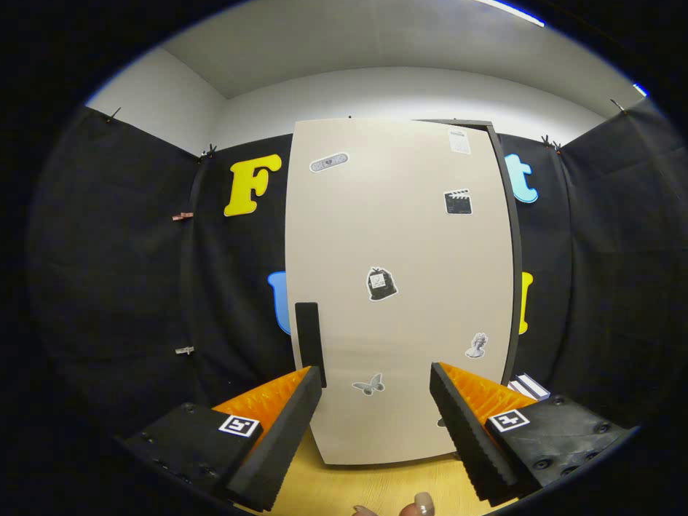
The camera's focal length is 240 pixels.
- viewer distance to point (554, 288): 26.4 in
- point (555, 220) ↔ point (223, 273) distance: 54.3 in
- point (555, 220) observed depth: 27.2 in
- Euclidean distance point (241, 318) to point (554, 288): 49.1 in
